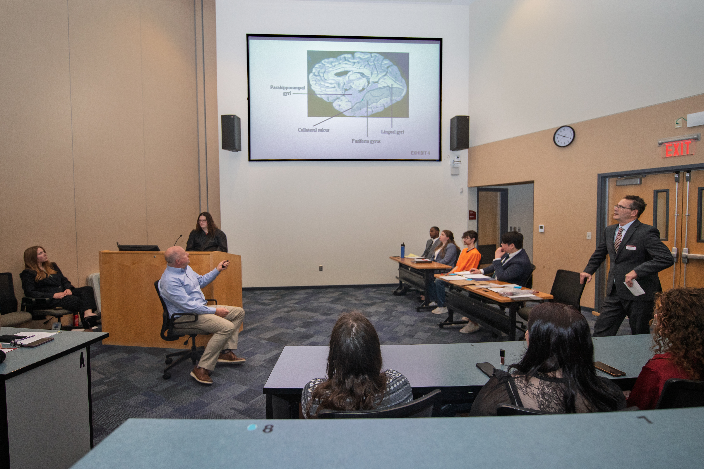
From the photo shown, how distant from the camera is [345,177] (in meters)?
6.55

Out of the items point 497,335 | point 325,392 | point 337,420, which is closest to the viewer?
point 337,420

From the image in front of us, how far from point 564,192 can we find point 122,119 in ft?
21.4

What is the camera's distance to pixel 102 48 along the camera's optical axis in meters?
4.50

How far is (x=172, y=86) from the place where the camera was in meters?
5.78

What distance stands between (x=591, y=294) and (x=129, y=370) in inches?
225

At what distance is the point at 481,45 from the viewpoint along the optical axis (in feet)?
20.7

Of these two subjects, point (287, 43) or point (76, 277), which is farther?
point (287, 43)

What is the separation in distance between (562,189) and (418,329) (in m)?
3.10

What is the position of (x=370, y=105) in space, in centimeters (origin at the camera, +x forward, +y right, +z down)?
(639, 35, -244)

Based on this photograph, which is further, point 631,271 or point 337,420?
point 631,271

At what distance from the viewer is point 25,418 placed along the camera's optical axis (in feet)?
5.31

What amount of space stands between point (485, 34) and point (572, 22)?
1.70 meters

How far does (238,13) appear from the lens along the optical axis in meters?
6.11

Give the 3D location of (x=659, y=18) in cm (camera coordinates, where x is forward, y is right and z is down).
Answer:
(395, 358, -252)

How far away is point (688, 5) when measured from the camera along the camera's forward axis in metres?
3.72

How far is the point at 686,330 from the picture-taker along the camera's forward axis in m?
1.31

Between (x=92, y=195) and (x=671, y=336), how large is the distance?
18.3ft

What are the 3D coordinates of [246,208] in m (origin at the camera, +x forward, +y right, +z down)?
(6.42, -2.00, -0.49)

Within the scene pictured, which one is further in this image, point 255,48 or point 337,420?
point 255,48

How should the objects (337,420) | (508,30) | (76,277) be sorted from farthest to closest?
(508,30)
(76,277)
(337,420)

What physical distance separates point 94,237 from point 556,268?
6.54 meters

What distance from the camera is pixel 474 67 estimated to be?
6.48 metres
